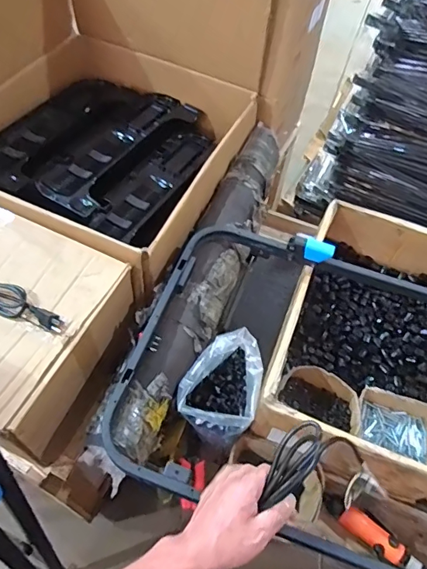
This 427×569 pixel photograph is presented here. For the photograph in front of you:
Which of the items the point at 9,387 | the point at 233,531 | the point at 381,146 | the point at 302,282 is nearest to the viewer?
the point at 233,531

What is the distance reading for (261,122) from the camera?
3.740ft

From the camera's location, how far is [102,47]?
1.16 meters

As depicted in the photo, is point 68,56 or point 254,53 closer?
point 254,53

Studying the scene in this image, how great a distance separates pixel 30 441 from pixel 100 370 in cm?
18.6

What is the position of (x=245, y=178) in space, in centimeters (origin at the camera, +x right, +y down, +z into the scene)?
(7.4, -24.6, 103.0)

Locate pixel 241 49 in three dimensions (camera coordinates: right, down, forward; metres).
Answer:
(0.066, -0.550, 1.039)

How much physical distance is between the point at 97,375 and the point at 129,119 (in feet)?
2.19

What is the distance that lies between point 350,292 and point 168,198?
19.13 inches

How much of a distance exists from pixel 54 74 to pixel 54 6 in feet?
0.49

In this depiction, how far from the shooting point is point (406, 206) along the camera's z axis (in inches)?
69.81

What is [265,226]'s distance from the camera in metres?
1.23

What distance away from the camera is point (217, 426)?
0.79 metres

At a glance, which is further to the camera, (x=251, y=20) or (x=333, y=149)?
(x=333, y=149)

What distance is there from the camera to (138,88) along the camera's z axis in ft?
4.08

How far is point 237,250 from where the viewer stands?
916 mm

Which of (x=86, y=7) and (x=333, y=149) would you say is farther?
(x=333, y=149)

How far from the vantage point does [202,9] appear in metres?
1.03

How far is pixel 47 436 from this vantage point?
74.4cm

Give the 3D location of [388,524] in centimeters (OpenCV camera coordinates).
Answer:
(33.4, 46.0, 84.8)

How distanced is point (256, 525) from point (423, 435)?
518 millimetres

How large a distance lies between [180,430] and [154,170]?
24.03 inches

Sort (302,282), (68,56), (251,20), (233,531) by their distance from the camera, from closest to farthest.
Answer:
(233,531) < (302,282) < (251,20) < (68,56)
